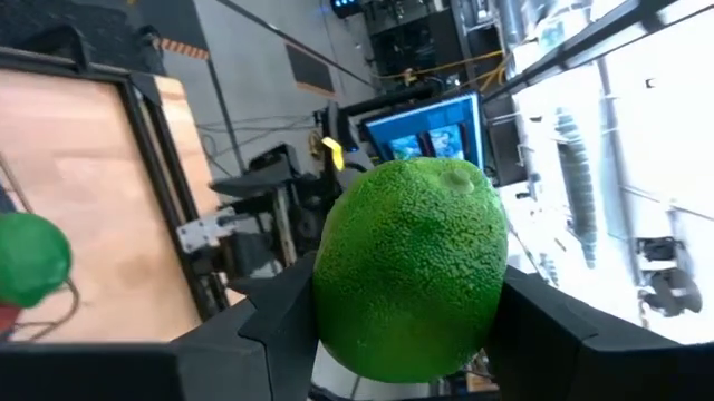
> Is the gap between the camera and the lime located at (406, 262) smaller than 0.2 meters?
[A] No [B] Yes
[B] Yes
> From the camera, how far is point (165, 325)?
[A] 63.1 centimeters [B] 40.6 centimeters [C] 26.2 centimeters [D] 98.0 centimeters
[A] 63.1 centimeters
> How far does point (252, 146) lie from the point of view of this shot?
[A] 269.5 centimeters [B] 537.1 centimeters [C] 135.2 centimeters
[A] 269.5 centimeters
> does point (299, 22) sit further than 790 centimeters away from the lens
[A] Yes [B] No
[B] No
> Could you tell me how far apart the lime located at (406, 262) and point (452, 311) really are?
1.5 centimeters
